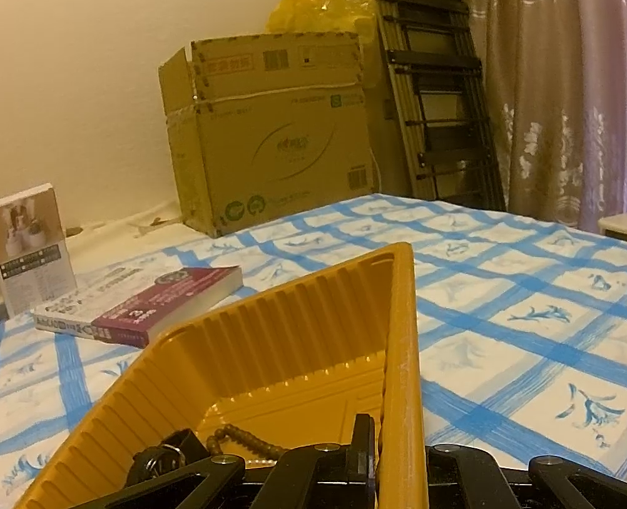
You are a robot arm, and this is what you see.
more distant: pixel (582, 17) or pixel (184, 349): pixel (582, 17)
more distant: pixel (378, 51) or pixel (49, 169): pixel (378, 51)
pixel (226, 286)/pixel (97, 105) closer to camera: pixel (226, 286)
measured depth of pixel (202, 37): 1.299 m
